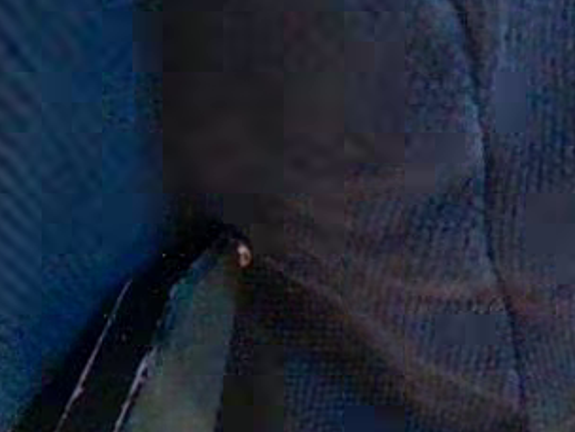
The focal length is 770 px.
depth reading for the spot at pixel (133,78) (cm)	9
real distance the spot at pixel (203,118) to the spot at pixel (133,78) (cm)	1
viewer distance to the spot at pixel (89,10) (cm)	8
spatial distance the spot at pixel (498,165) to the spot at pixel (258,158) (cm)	3
